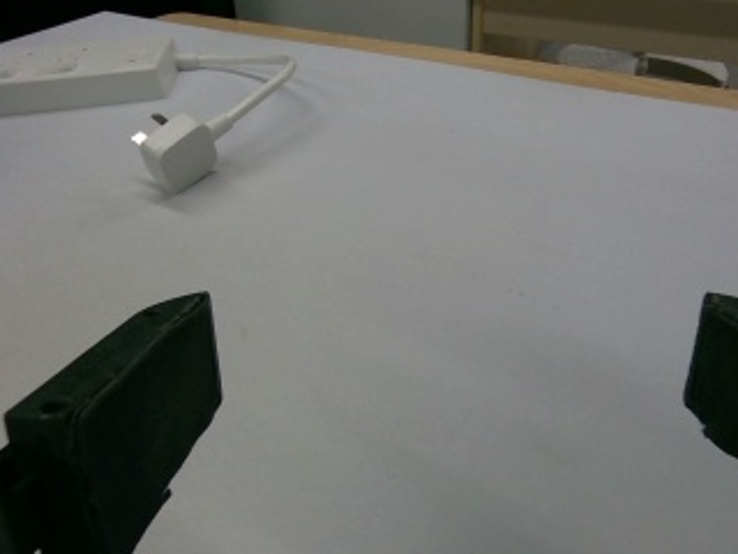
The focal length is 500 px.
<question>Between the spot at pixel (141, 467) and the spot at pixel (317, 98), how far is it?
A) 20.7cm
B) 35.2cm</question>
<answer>B) 35.2cm</answer>
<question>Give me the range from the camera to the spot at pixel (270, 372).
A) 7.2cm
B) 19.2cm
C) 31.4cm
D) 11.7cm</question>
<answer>B) 19.2cm</answer>
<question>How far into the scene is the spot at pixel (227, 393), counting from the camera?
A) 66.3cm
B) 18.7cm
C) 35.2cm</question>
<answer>B) 18.7cm</answer>
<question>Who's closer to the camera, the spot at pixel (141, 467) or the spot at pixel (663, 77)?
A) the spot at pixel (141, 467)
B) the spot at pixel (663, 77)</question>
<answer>A) the spot at pixel (141, 467)</answer>
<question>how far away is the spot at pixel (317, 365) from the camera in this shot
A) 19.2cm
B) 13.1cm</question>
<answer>A) 19.2cm</answer>
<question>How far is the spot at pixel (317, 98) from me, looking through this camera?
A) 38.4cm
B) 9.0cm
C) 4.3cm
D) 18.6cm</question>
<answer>A) 38.4cm</answer>
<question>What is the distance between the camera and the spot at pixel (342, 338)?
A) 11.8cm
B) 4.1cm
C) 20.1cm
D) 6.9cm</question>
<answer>C) 20.1cm</answer>
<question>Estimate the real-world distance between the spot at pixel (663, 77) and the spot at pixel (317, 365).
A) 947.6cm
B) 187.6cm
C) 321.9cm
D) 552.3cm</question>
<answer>B) 187.6cm</answer>
